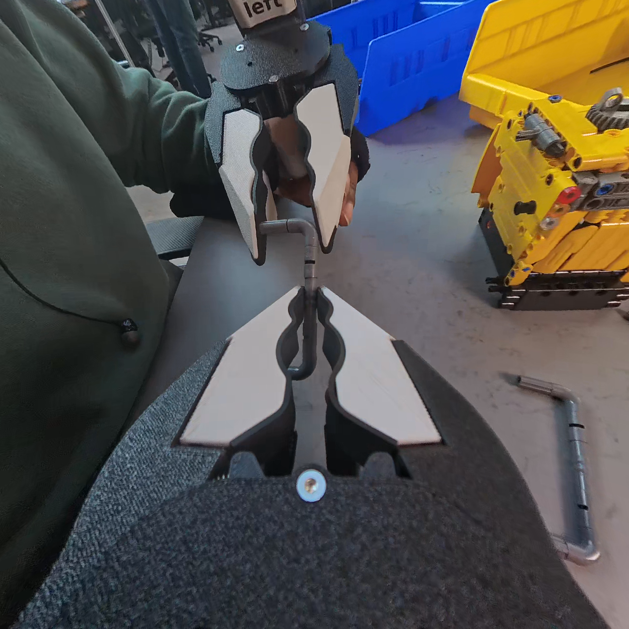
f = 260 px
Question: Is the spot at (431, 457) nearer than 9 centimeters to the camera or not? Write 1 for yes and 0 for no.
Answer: 1

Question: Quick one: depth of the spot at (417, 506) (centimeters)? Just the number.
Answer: 4.9

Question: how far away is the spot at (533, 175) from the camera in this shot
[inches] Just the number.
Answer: 5.9

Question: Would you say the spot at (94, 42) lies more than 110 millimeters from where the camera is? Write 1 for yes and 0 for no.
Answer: 1

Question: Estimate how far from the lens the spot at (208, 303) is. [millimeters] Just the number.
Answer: 253

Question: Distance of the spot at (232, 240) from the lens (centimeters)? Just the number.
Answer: 30.1

